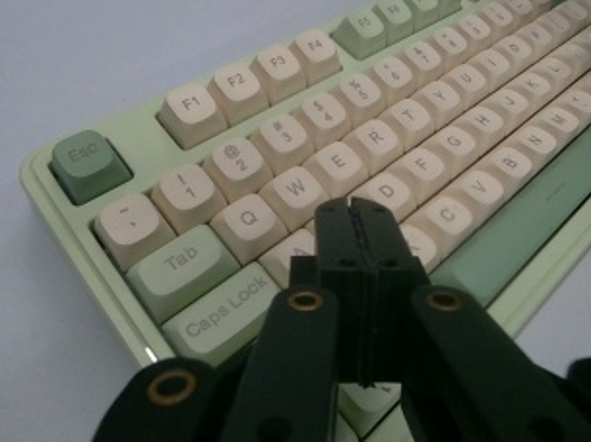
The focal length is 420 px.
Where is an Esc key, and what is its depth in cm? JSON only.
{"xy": [90, 165], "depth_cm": 12.6}
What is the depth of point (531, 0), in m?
0.213
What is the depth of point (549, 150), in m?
0.159
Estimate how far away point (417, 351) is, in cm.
6.6
